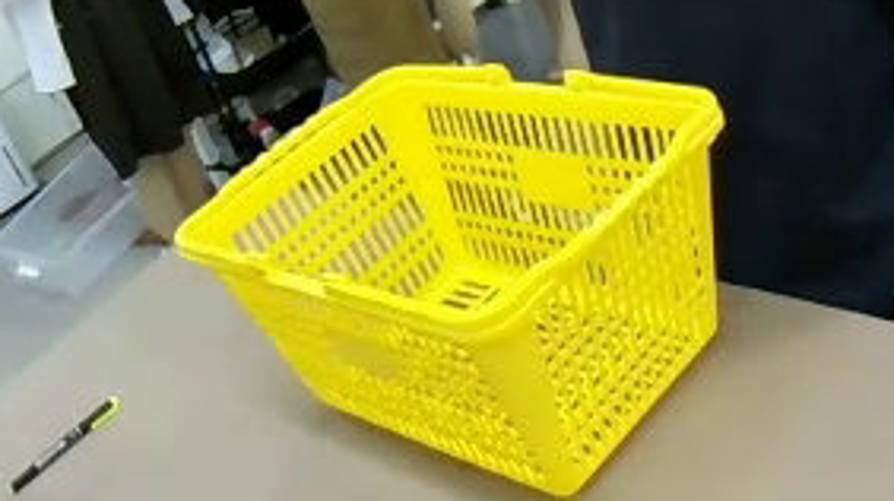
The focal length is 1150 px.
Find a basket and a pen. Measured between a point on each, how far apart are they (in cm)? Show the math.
Basket: pixel (470, 255), depth ≈ 99.7 cm
Pen: pixel (109, 407), depth ≈ 104.5 cm
Difference across the image ≈ 37.4 cm
Depth difference = 104.5 - 99.7 = 4.8 cm
Total distance = √(difference across the image² + depth difference²) = √(37.4² + 4.8²) = 37.7 cm
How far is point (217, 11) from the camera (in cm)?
322.5
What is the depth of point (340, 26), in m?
2.337
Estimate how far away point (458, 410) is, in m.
0.744
